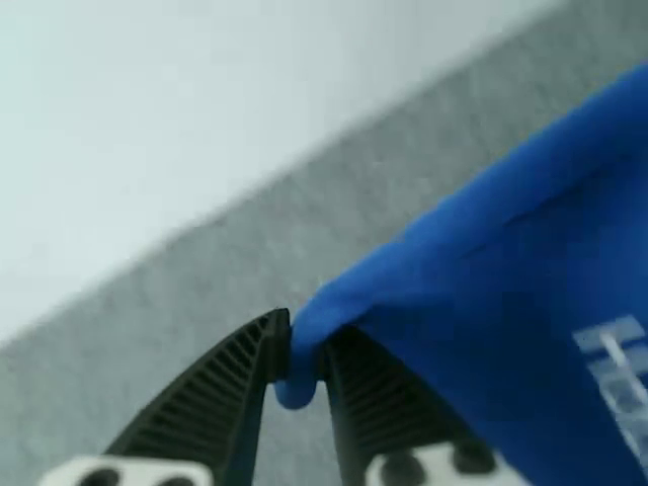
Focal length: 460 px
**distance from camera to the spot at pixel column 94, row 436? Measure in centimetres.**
Roughly 25.4cm.

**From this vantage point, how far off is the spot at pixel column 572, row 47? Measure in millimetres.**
Roughly 236mm.

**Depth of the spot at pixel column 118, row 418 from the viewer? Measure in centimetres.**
Roughly 25.2cm.

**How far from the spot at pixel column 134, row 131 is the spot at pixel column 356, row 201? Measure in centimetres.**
Roughly 12.8cm.

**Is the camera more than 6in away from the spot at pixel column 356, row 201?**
Yep.

